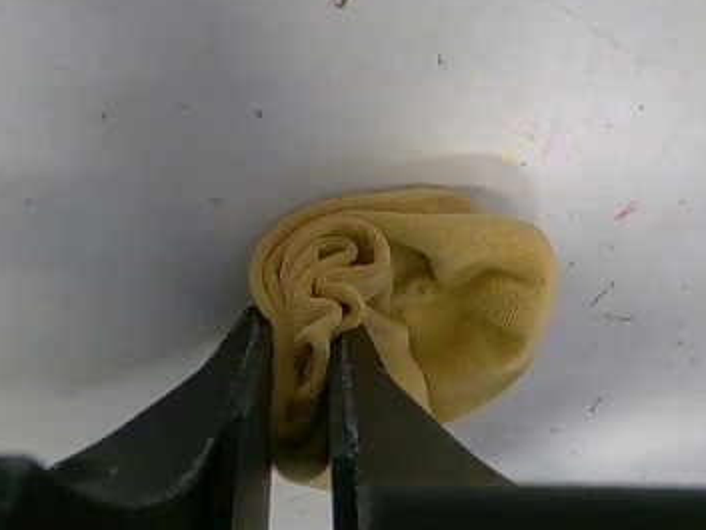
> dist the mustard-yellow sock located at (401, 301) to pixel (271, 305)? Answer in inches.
roughly 1.2 inches
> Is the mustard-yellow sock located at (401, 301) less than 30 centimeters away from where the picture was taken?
yes
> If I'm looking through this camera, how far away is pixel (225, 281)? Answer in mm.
roughly 148 millimeters
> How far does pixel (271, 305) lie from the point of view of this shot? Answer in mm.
roughly 140 millimeters
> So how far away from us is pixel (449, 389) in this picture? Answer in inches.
roughly 6.6 inches
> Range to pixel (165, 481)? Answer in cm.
roughly 7.2 centimeters
